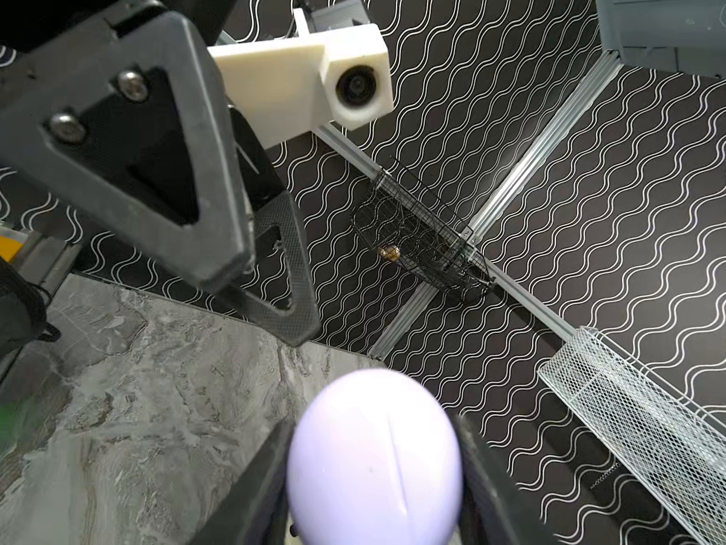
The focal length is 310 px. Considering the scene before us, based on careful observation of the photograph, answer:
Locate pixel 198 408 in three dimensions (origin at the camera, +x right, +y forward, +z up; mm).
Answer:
(-227, 435, -177)

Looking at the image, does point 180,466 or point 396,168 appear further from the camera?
point 396,168

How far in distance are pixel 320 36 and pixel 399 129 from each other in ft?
1.69

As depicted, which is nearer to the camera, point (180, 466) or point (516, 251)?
point (180, 466)

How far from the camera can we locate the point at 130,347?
44.2cm

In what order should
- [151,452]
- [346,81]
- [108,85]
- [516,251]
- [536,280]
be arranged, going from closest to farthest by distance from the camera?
[108,85] → [346,81] → [151,452] → [536,280] → [516,251]

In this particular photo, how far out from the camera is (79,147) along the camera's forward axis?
8.9 cm

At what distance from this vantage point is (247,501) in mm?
67

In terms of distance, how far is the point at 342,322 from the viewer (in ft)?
2.78

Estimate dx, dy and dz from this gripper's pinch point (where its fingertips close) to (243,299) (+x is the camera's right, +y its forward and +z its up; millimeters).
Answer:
(-55, 43, 37)

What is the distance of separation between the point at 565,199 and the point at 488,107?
0.920 feet

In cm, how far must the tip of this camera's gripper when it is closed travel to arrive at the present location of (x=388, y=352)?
87.5

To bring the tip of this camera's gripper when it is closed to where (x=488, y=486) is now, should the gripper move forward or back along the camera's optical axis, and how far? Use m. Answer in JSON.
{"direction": "back", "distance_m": 0.027}

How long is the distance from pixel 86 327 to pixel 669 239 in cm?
97.5

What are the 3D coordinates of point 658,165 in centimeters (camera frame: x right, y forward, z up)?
(61.4, 60.7, 20.7)

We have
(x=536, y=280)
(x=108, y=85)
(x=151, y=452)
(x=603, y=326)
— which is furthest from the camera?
(x=536, y=280)

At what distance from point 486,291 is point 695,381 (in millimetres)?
389

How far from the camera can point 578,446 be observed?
0.56 m

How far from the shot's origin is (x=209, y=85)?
0.08m

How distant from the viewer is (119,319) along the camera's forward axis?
46.3 centimetres

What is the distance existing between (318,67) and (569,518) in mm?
741

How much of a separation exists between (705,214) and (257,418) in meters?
0.85

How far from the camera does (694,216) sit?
1.784 ft

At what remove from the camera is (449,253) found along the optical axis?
33.07 inches

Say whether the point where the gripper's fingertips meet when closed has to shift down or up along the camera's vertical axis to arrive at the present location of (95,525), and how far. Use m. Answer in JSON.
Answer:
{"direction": "down", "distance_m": 0.167}

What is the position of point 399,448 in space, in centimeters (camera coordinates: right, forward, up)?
(1.0, 7.9, -4.2)
